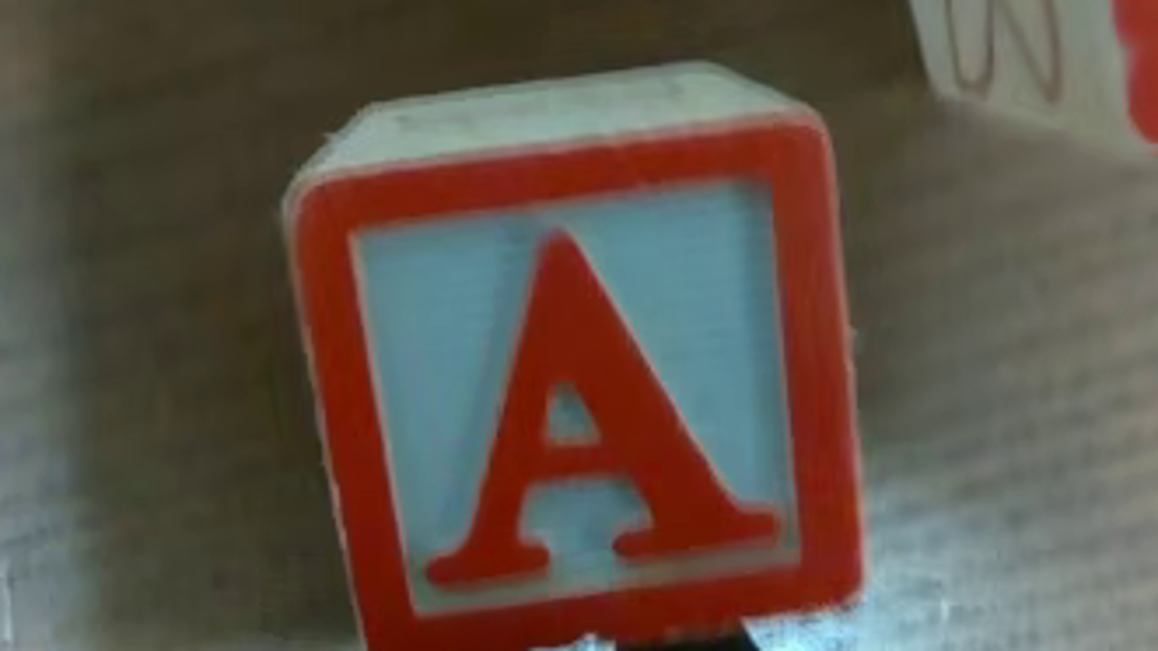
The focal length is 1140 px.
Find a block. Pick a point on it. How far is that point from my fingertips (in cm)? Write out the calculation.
Where the fingertips would meet: at (546, 575), depth ≈ 9.5 cm
Block: at (568, 271), depth ≈ 6.2 cm
Forward = object depth - fingertip depth = 6.2 - 9.5 = -3.3 cm
Right of the fingertips ≈ 0.2 cm
Down from the fingertips ≈ -2.8 cm
Straight-line distance = sqrt(forward^2 + right^2 + down^2) = sqrt((-3.3)^2 + 0.2^2 + (-2.8)^2) = 4.3 cm
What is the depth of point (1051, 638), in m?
0.101
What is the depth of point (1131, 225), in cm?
9.5
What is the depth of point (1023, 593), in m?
0.100
